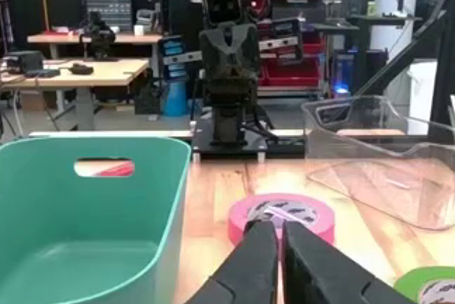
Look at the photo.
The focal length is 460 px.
Turning the photo upside down by flipping it top to bottom, on which side would the green tape roll at column 430, row 286 appear, right or left?
1) left
2) right
2

If something struck the green tape roll at column 430, row 286 on its left as seen in the photo, would the green tape roll at column 430, row 286 move toward the edge or the middle of the frame?
1) the edge
2) the middle
1

If I add a logo on one half, which half makes it overlap the part of the teal bin at column 59, row 265, left or right?
1) left
2) right
1

